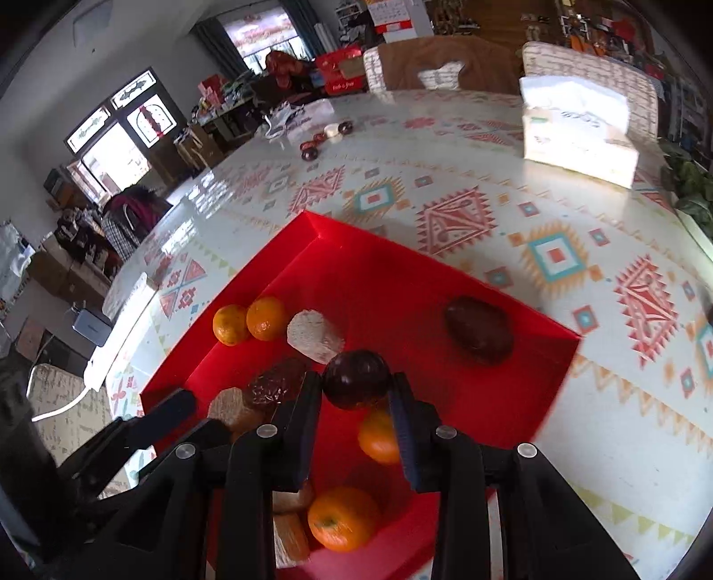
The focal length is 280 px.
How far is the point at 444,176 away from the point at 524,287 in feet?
0.51

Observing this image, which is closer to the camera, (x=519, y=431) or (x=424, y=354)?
(x=519, y=431)

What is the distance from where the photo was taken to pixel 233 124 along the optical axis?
313.0 cm

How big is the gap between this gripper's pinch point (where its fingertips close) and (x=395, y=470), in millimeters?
57

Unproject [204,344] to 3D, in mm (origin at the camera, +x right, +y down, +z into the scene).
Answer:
(-133, 33, 220)

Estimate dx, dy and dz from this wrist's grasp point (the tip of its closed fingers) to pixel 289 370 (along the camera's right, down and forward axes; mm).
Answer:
(-40, 2, 35)

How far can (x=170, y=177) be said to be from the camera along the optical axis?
358.3 centimetres

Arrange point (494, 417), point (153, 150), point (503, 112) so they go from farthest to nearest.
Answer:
point (153, 150)
point (503, 112)
point (494, 417)

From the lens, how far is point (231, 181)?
0.48m

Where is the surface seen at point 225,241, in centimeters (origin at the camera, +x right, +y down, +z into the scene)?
(-17.0, -9.0, 33.4)

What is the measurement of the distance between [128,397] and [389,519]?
33.2 centimetres

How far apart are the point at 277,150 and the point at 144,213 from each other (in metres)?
0.85

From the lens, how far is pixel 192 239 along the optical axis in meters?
0.39

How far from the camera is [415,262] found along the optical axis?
0.17 metres

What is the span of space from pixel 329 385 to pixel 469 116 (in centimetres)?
44.1

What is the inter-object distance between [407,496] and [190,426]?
180mm

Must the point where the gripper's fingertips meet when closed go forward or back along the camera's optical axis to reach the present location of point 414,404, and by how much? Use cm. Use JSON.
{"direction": "back", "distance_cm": 3.6}

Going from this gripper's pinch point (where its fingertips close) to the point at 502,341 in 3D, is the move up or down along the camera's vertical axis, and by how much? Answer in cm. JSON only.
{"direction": "up", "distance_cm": 1.9}

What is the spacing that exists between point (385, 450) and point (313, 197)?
0.943ft

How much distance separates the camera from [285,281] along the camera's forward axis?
23.8 cm

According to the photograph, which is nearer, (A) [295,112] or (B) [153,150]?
(A) [295,112]

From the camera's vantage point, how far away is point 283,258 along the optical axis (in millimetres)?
242

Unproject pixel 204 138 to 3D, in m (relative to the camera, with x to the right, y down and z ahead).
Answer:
(-2.202, -2.529, 3.075)

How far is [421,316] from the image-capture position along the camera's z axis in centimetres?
17.4

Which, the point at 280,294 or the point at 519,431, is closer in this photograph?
the point at 519,431

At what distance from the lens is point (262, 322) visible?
0.621 ft

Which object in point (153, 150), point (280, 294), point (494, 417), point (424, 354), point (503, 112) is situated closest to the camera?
point (494, 417)
